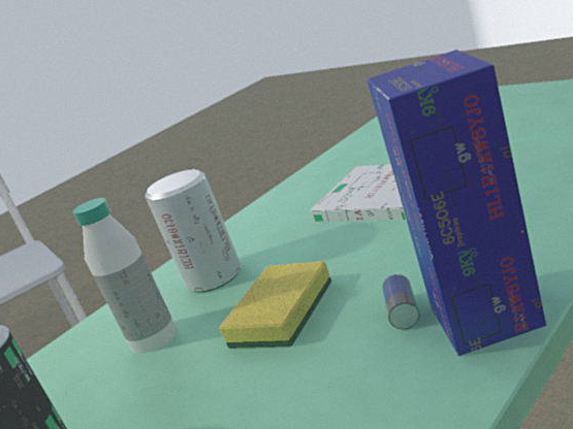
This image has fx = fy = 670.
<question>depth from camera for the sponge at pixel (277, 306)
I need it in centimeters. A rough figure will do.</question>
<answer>Approximately 61 cm.</answer>
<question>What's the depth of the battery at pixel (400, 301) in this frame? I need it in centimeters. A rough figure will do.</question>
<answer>Approximately 54 cm.</answer>
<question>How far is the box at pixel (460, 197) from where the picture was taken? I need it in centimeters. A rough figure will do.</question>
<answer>Approximately 45 cm.</answer>
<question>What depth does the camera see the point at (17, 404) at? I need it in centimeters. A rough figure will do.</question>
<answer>Approximately 50 cm.</answer>
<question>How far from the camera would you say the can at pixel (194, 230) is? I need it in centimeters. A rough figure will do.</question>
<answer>Approximately 71 cm.</answer>
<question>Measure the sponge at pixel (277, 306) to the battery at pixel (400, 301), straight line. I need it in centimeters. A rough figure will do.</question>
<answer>Approximately 12 cm.</answer>
